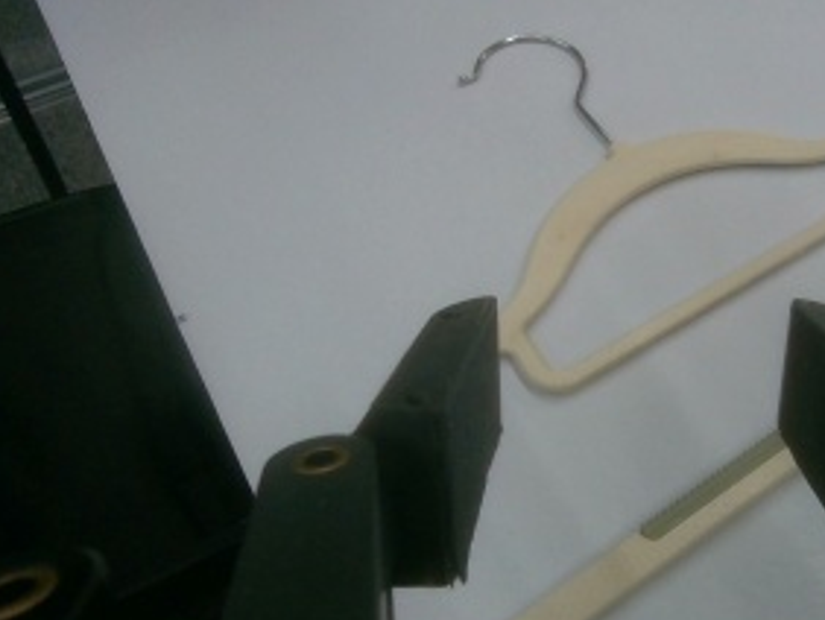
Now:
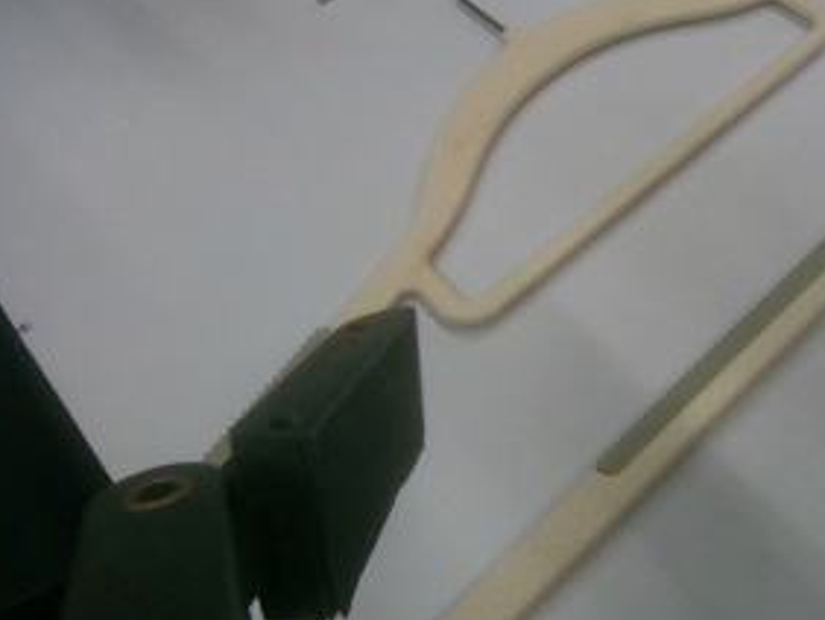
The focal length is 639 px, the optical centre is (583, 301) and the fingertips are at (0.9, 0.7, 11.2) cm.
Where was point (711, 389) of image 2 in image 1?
[742, 484]
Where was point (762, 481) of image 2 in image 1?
[771, 568]
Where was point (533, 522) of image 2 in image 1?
[580, 566]
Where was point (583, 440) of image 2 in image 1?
[631, 506]
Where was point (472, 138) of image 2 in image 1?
[573, 233]
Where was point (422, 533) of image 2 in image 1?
[490, 558]
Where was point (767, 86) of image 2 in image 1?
[823, 235]
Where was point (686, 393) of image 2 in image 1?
[721, 483]
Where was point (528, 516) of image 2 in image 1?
[578, 560]
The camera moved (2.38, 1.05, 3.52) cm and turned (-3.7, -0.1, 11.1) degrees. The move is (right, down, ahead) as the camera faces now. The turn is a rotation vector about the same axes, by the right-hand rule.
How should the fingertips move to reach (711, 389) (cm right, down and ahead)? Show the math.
Same point in image 1: (742, 484)
Lens distortion: small
Without the rotation = (742, 484) rotated by (3.7, 0.1, -11.1) degrees = (769, 407)
Disparity in x = 769 − 711 = 58 px
Pixels from centre = 769 − 583 = 186 px
Depth = (focal length × move right − pixels from centre × move ahead) / disparity = (639 × 2.38 − 186 × 3.52) / 58 = (1520.82 − 654.72) / 58 = 866.1 / 58 = 14.9 cm
Right of the camera = (x − centre x) × depth / focal length = (711 − 583) × 14.9 / 639 = 3.0 cm
Down from the camera = (y − centre y) × depth / focal length = (389 − 301) × 14.9 / 639 = 2.1 cm
From the fingertips = (right, down, depth) − fingertips = (3.0, 2.1, 14.9) − (0.9, 0.7, 11.2) = (2.1, 1.4, 3.7) cm
Between the fingers? no
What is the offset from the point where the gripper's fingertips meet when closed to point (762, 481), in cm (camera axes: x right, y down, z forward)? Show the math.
Same point in image 1: (771, 568)
Lens distortion: small
Without the rotation = (771, 568) rotated by (3.7, 0.1, -11.1) degrees = (811, 481)
Disparity in x = 811 − 762 = 49 px
Pixels from centre = 811 − 583 = 228 px
Depth = (focal length × move right − pixels from centre × move ahead) / disparity = (639 × 2.38 − 228 × 3.52) / 49 = (1520.82 − 802.56) / 49 = 718.26 / 49 = 14.7 cm
Right of the camera = (x − centre x) × depth / focal length = (762 − 583) × 14.7 / 639 = 4.1 cm
Down from the camera = (y − centre y) × depth / focal length = (481 − 301) × 14.7 / 639 = 4.1 cm
From the fingertips = (right, down, depth) − fingertips = (4.1, 4.1, 14.7) − (0.9, 0.7, 11.2) = (3.2, 3.4, 3.5) cm
Between the fingers? no
